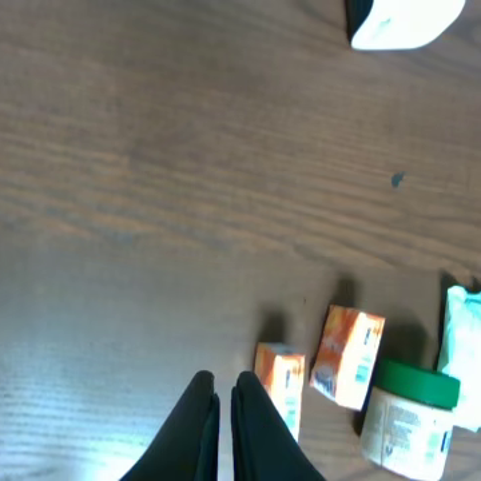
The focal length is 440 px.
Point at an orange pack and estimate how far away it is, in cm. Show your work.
Location: (341, 374)
Opposite edges: (334, 399), (358, 310)
Span in the image = sqrt((358 - 334)**2 + (399 - 310)**2) = 92 px
Real span ~ 7.2 cm
Distance = focal length * real span / span in the image = 440 * 7.2 / 92 = 34.4 cm
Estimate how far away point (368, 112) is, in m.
0.407
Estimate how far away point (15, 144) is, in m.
0.333
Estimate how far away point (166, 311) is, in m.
0.357
